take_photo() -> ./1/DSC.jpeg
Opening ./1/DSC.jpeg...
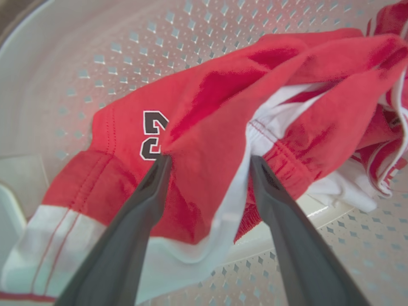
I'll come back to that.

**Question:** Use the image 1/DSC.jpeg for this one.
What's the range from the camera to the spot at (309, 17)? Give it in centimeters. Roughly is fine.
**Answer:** 17

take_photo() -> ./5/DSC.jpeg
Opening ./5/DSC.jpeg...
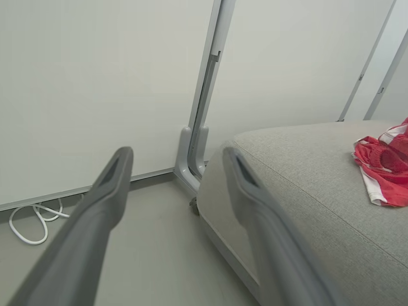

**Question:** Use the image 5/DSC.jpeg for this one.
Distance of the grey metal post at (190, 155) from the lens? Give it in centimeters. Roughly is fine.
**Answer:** 90

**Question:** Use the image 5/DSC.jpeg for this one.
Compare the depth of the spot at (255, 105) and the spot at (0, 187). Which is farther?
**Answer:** spot at (255, 105)

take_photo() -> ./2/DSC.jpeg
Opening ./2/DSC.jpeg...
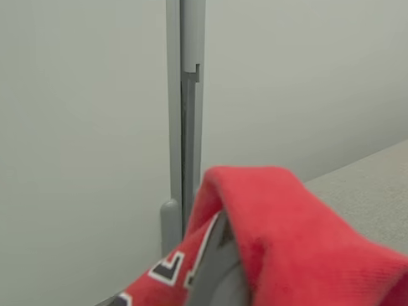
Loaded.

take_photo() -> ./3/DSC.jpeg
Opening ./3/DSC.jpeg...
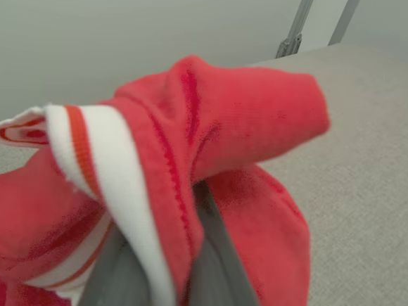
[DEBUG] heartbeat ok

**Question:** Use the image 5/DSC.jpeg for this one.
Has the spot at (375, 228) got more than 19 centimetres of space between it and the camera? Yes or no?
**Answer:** yes

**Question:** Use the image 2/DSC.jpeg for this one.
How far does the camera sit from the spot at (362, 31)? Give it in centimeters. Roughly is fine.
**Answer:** 100

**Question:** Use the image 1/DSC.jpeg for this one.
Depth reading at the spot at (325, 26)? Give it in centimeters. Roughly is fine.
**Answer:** 17

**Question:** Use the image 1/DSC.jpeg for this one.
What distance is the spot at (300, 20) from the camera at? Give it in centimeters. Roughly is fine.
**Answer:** 17

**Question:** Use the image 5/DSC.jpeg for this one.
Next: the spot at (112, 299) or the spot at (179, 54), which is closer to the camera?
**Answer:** spot at (112, 299)

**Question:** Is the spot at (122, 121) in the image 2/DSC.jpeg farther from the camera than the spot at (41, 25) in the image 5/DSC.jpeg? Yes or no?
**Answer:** yes

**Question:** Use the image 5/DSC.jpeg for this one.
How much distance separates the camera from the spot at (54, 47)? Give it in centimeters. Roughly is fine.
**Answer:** 47

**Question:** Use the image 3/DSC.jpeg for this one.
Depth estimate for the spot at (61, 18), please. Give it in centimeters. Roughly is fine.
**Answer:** 56

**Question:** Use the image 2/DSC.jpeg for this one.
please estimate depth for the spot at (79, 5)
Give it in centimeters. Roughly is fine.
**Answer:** 59

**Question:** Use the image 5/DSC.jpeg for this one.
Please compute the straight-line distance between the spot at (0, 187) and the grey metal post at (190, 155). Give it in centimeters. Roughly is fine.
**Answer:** 57

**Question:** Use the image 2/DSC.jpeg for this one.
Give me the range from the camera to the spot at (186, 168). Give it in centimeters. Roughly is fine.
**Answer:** 83

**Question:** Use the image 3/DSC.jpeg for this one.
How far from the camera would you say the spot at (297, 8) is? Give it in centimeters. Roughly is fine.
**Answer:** 104

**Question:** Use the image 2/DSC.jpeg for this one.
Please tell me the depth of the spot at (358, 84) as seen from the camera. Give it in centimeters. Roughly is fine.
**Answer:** 108

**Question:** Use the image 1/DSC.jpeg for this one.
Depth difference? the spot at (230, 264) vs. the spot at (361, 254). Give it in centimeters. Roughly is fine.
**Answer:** 5

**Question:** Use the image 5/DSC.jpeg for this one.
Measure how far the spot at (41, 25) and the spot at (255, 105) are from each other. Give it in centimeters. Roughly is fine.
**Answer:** 76

